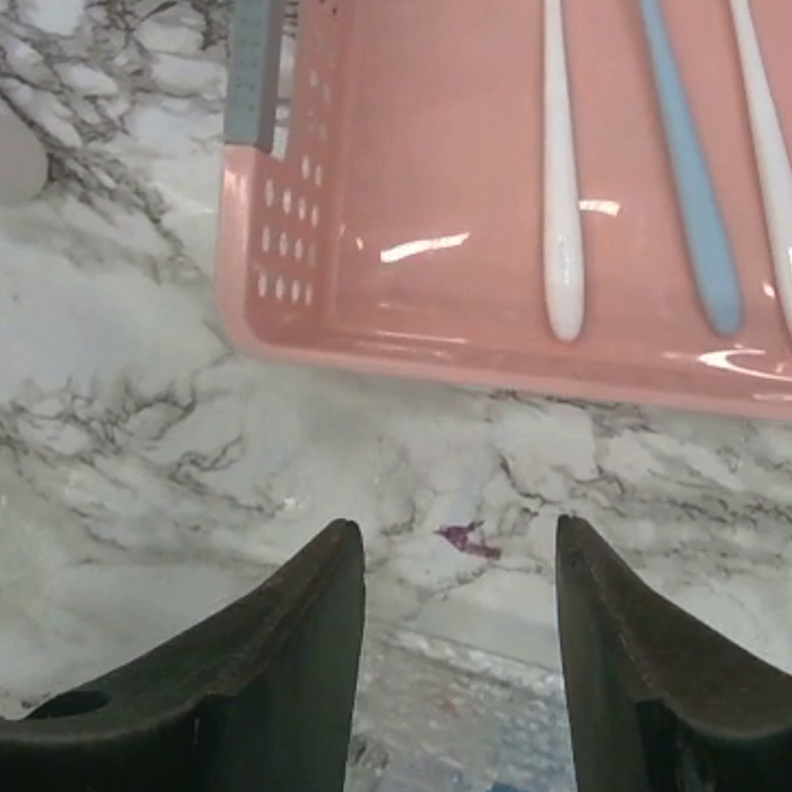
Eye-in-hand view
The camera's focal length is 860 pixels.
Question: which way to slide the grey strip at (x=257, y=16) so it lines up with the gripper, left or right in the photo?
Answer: Right.

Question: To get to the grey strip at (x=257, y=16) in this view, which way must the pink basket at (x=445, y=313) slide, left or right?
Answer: Left.

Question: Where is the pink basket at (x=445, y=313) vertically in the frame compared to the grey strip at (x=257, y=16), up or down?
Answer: Down.

